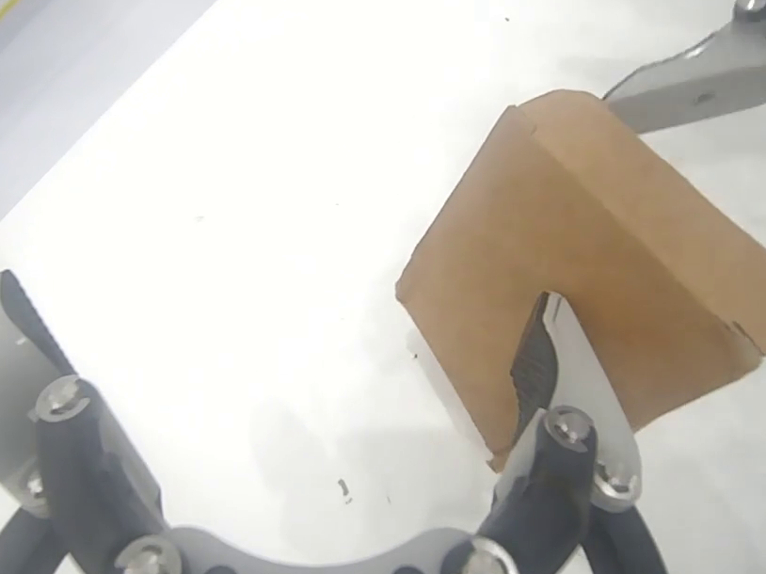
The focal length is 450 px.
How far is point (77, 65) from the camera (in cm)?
177.1
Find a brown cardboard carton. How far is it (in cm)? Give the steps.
Position in the image: (566, 203)
Edge pixels: (498, 121), (668, 410)
Size in pixels = sqrt((668 - 498)^2 + (410 - 121)^2) = 335 px
Physical size: about 8.7 cm
Distance from the camera = focal length * physical size / size in pixels = 450 * 8.7 / 335 = 11.7 cm
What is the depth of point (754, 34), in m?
0.12
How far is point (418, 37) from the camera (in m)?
0.32
